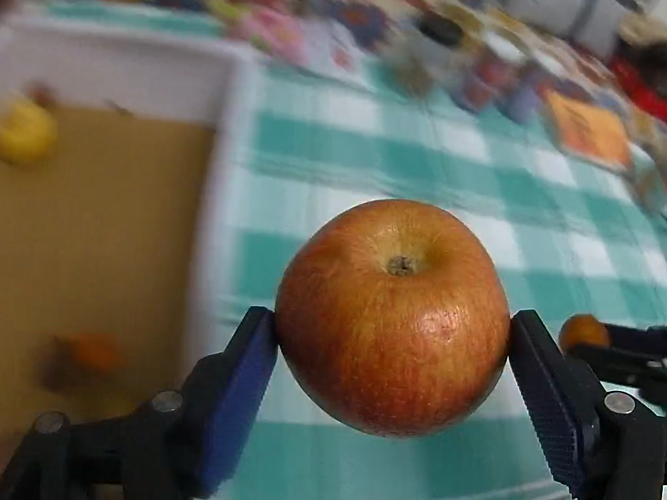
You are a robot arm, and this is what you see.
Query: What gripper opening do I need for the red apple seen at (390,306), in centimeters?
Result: Roughly 5.9 centimeters.
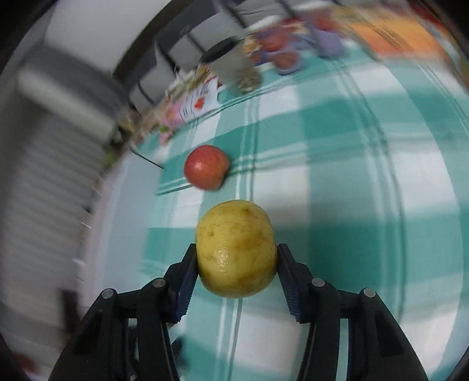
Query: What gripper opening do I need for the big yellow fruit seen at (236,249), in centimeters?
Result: Roughly 4.9 centimeters.
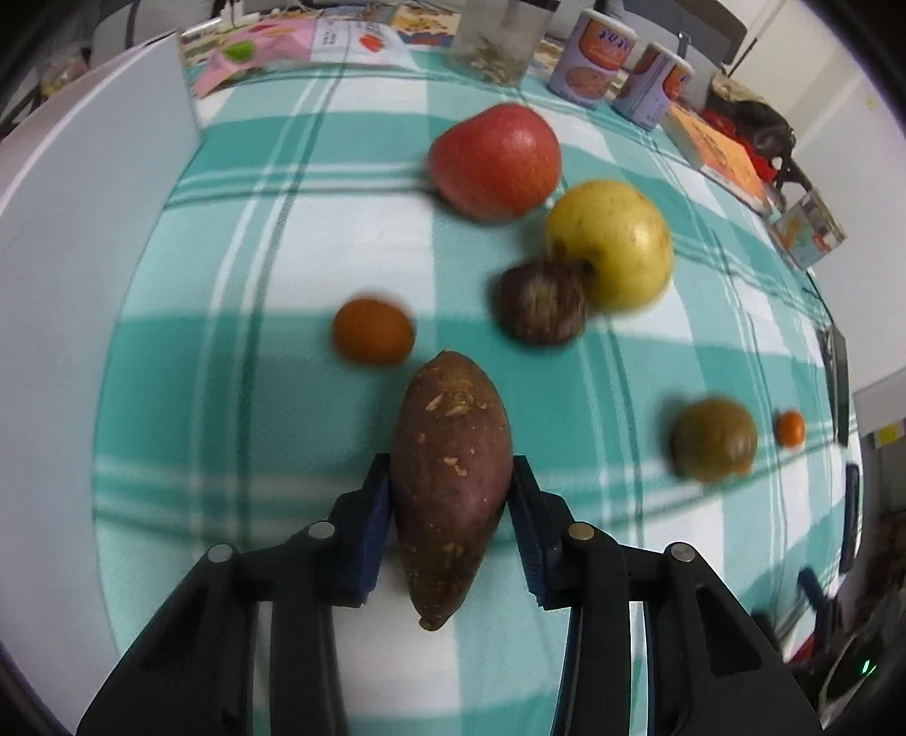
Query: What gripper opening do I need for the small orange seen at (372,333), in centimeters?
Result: Roughly 3.0 centimeters.
